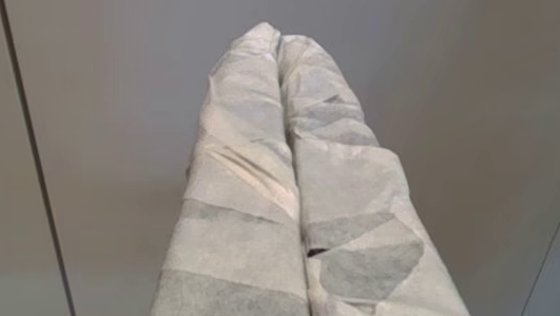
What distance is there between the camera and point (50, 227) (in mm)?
617

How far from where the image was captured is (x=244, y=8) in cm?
48.2

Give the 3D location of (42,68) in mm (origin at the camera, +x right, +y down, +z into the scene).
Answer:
(-175, -66, 490)

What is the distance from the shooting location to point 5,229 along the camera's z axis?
0.610 metres

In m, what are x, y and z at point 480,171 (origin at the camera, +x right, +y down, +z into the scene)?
(0.176, 0.010, 0.645)

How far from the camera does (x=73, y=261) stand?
0.657 metres

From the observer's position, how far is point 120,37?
48.3cm

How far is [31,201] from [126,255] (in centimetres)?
11.2

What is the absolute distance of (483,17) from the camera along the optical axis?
1.716ft

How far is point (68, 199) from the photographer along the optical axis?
0.593 m

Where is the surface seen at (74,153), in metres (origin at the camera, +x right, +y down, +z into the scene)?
(-0.170, -0.004, 0.556)

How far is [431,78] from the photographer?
0.556 metres

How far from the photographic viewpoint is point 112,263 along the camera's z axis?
667 mm
